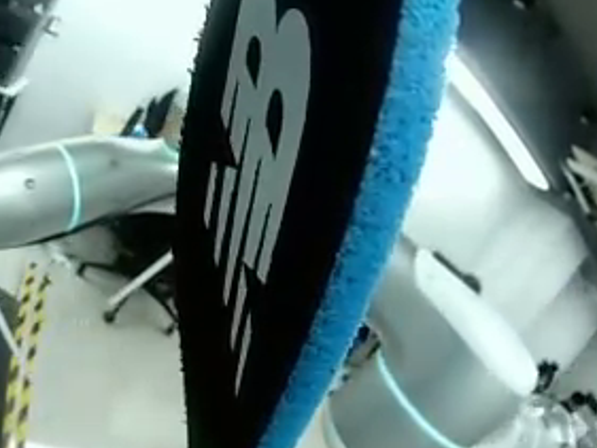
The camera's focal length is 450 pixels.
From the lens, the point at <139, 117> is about 8.5 ft away.
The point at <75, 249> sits 8.3 ft from the camera.
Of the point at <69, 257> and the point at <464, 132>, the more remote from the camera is the point at <464, 132>.
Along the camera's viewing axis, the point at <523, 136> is 11.7 ft out.
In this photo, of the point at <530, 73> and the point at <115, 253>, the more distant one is the point at <530, 73>.
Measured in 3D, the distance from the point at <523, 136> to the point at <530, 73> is 1.9 ft.
